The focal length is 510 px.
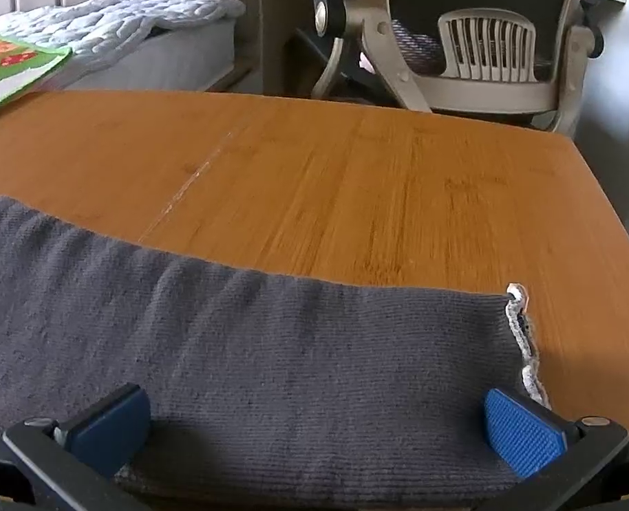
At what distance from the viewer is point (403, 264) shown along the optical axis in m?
0.234

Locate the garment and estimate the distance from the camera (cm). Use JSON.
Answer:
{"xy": [172, 340], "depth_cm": 17.4}

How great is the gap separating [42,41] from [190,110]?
1.670ft

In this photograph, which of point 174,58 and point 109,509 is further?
point 174,58

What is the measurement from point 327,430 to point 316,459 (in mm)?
11

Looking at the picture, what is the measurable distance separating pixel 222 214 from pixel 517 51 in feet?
2.330

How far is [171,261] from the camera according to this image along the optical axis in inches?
7.67

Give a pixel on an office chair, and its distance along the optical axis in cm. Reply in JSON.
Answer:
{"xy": [482, 9], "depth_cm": 72.7}

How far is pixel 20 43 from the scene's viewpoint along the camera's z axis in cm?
66.8

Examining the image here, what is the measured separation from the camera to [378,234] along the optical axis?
10.02 inches

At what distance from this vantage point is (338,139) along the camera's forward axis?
0.350m

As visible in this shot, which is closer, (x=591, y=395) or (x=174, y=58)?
(x=591, y=395)

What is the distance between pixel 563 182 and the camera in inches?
12.46

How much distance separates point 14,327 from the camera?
17.3 cm

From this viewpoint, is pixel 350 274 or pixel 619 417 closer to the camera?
pixel 619 417

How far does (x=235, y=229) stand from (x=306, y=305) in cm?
8.8

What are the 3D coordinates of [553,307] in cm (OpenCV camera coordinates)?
(10.8, 2.3, 21.3)

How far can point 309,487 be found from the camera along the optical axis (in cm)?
13.0

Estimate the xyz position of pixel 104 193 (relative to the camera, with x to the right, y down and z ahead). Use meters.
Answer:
(-0.123, -0.037, 0.282)
